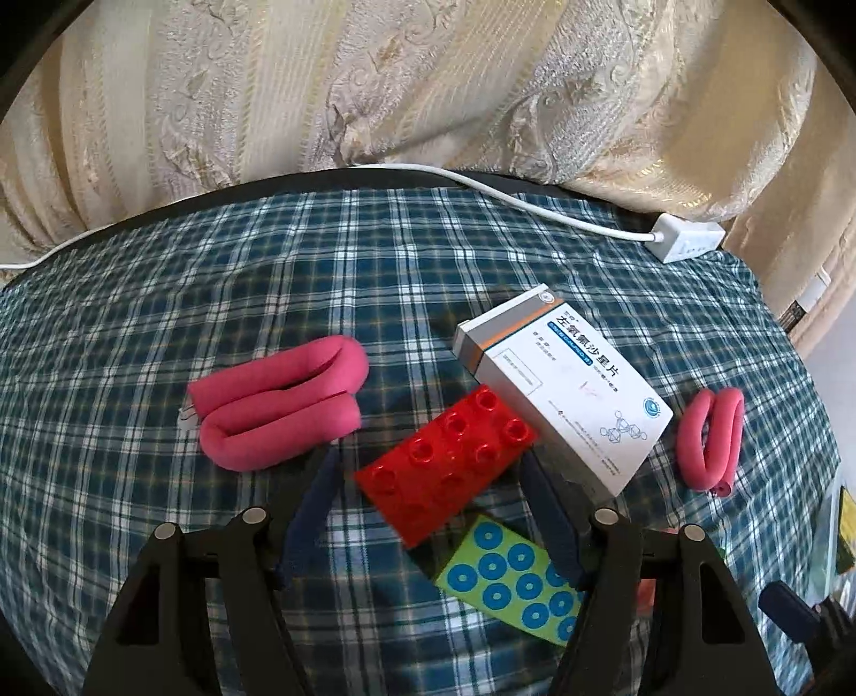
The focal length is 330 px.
The red brick and the white medicine box: which of them is farther from the lens? Use a full sentence. Of the red brick and the white medicine box, the camera is farther from the white medicine box.
Would a 20 mm slot accommodate the red brick widthwise? No
What's the depth to the folded pink foam roller? Roughly is fine. Use a full sentence. The distance between the camera and the folded pink foam roller comes out to 117 mm.
Estimate how far the red brick @ (446, 463) lies from the folded pink foam roller @ (279, 406) in the physical scene. Roughly is fine. Use a full sentence. From the folded pink foam roller to the red brick it is 66 mm.
